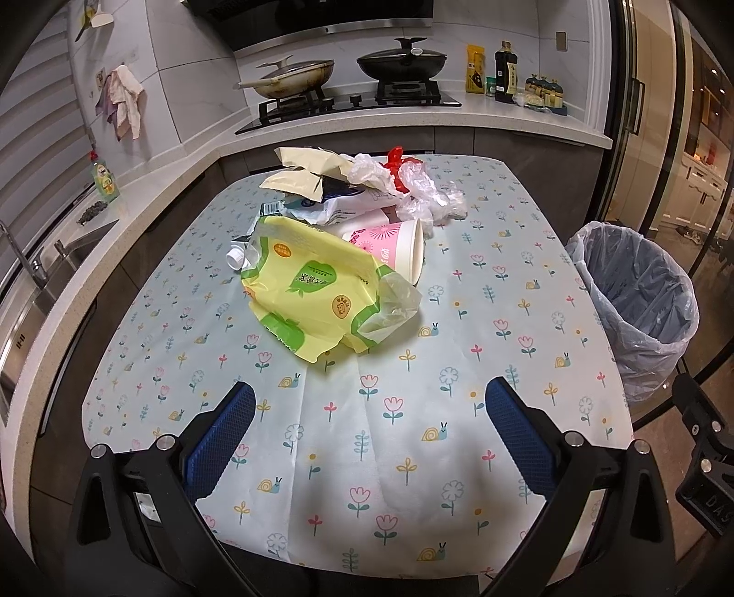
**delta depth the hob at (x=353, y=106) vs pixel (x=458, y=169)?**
Around 26.4 cm, I think.

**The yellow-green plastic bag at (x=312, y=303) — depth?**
The depth is 23.4 cm.

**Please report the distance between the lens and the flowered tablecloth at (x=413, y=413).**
It's about 21.2 cm away.

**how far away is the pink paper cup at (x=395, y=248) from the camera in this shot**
Its depth is about 28.2 cm.

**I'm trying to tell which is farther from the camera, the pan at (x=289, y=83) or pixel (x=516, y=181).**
the pan at (x=289, y=83)

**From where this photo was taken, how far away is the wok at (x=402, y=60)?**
Its depth is about 64.3 cm.

